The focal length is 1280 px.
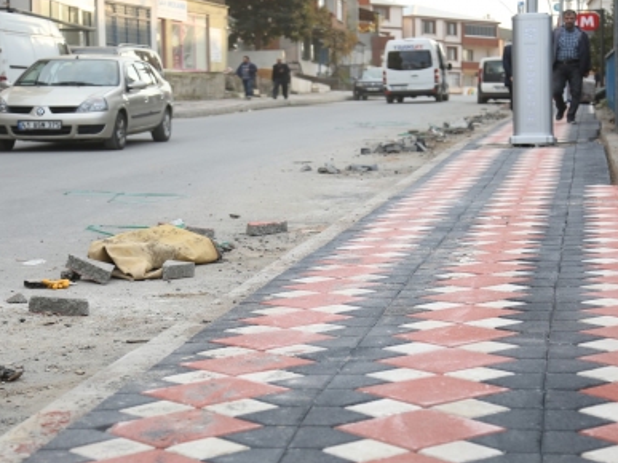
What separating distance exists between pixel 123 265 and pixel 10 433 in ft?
13.1

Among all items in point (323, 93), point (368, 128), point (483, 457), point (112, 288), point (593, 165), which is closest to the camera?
point (483, 457)

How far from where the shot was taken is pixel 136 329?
639 cm

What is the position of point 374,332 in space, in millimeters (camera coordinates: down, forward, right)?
(434, 5484, 280)

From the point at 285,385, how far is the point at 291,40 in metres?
66.5

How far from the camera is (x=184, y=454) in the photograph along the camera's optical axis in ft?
12.4

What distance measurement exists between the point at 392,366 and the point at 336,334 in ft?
2.32

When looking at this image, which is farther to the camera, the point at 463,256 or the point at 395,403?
the point at 463,256

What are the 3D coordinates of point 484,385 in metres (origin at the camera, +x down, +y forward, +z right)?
(0.54, 4.45, 0.61)

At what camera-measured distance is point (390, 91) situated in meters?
45.3

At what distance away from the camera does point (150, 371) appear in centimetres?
486

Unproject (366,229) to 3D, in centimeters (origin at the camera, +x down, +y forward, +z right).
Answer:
(-2, 929, 42)

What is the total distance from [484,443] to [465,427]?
7.3 inches

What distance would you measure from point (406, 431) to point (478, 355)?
1.11 meters

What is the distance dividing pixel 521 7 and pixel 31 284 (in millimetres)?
53740

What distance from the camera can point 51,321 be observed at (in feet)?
21.6

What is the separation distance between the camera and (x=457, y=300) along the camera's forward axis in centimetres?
620

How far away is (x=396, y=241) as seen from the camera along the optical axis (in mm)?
8500

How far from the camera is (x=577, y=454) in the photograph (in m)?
3.61

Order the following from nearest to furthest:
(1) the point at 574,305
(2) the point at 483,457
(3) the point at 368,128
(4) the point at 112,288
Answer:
(2) the point at 483,457, (1) the point at 574,305, (4) the point at 112,288, (3) the point at 368,128

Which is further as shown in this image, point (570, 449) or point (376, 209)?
point (376, 209)

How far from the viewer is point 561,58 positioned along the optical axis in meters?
20.1

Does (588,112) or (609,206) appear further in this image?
(588,112)
